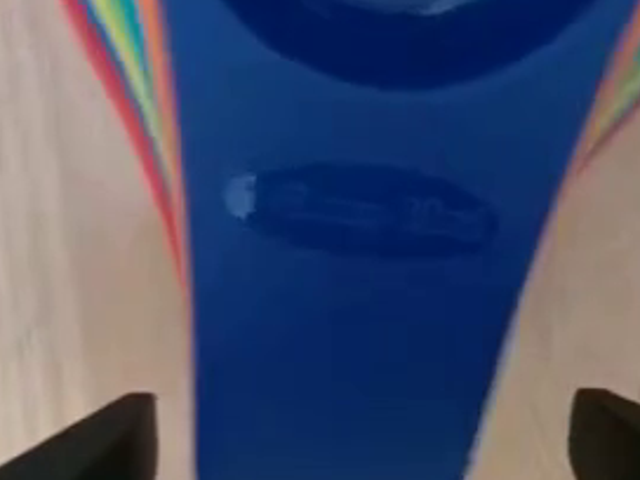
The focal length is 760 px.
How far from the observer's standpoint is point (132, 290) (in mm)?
153

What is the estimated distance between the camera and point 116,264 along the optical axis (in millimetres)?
153

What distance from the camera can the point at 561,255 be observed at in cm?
15.2

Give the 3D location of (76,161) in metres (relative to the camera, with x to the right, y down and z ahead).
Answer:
(-0.048, -0.015, 0.150)

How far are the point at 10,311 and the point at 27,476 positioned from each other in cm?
8.7

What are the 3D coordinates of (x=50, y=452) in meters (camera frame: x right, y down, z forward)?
(-0.030, 0.024, 0.082)

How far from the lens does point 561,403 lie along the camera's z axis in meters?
0.16

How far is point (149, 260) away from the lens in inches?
6.01

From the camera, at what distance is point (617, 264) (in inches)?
5.99

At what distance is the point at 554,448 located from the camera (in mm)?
157

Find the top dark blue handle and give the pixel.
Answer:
(351, 321)

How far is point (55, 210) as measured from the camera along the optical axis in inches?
5.97
